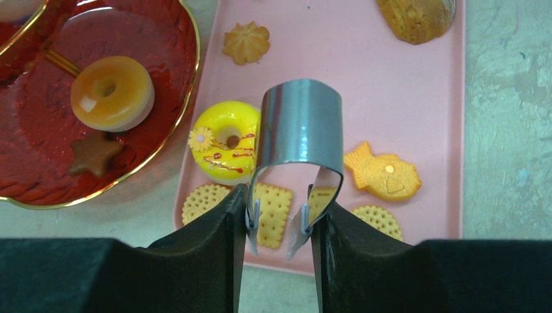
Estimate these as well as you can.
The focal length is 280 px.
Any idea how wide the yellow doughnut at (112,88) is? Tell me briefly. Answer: Best guess: 66 millimeters.
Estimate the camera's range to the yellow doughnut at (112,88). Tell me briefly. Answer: Roughly 238 millimeters from the viewpoint.
